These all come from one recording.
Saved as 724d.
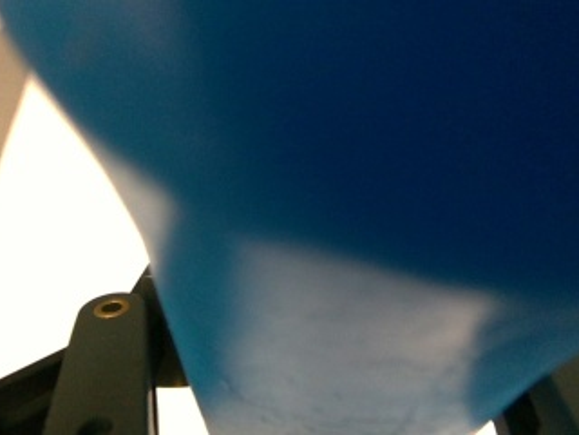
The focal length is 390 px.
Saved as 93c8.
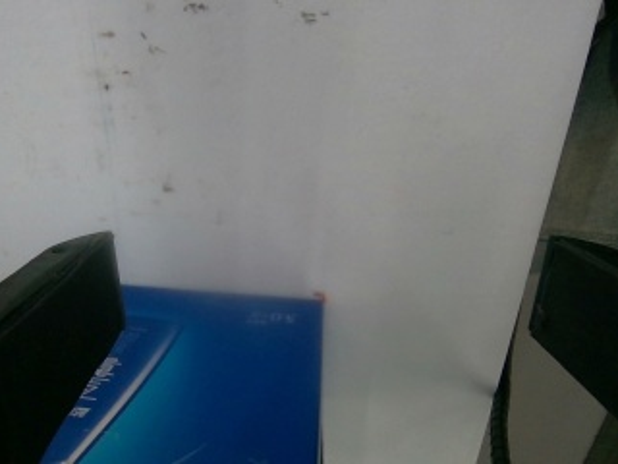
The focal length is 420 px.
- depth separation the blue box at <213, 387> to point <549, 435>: 98.2 cm
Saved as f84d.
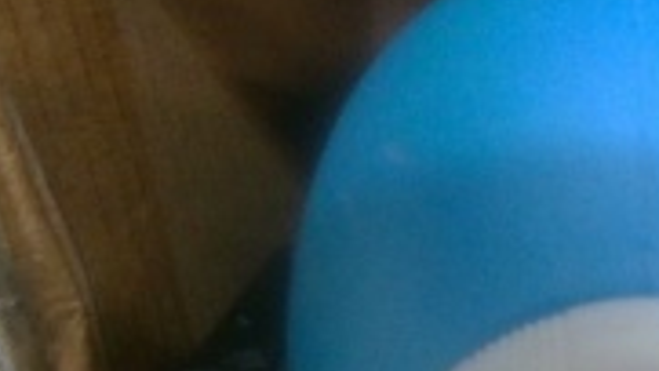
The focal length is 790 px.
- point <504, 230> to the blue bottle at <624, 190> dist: 1.1 cm
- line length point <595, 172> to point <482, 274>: 1.3 cm
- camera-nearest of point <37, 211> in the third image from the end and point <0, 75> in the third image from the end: Point <37, 211> in the third image from the end
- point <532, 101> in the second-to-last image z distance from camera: 26.1 cm
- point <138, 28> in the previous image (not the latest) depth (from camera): 25.2 cm
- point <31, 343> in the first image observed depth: 20.1 cm
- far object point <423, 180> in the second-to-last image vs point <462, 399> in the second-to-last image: Point <462, 399> in the second-to-last image
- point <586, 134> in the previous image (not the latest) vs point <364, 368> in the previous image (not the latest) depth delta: 5.8 cm
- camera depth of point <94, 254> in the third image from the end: 23.9 cm
